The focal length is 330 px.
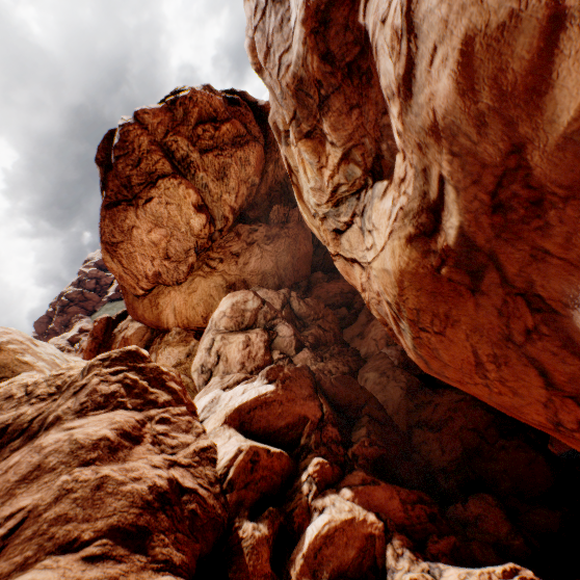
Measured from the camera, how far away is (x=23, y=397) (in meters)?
17.8

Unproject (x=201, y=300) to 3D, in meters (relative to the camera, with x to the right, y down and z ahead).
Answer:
(-9.90, 1.19, 36.51)

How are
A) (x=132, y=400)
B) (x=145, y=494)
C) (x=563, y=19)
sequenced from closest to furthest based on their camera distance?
(x=563, y=19)
(x=145, y=494)
(x=132, y=400)

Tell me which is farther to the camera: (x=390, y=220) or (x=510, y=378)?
(x=390, y=220)

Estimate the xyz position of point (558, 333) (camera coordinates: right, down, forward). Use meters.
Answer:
(5.15, 0.83, 6.58)

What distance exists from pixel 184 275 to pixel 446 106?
3216 cm

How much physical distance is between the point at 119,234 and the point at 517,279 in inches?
1344

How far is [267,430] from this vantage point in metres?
17.2

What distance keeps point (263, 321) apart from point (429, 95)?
87.4 feet

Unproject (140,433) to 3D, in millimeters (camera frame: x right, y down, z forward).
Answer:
(-7061, 6785, 15433)

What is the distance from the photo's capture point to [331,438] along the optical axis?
17003 millimetres

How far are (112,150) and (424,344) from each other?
33449mm

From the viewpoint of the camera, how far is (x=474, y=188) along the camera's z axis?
254 inches

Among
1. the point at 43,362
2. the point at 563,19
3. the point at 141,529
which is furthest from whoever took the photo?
the point at 43,362

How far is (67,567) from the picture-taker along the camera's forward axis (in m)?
9.90

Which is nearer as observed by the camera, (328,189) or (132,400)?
(328,189)

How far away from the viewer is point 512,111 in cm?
477

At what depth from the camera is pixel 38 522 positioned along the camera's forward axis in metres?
10.9

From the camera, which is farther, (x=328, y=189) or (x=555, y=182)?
(x=328, y=189)

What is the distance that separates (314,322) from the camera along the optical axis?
116ft

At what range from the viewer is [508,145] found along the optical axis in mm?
5244

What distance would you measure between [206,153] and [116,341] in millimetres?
27168

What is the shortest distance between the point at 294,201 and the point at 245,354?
1910 centimetres
